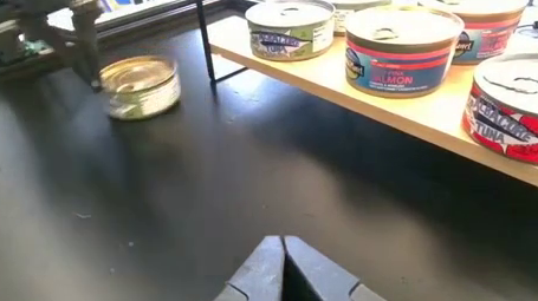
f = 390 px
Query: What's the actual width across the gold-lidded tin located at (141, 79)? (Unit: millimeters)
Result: roughly 70 mm
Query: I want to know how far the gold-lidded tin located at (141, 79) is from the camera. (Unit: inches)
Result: 15.3 in, roughly.
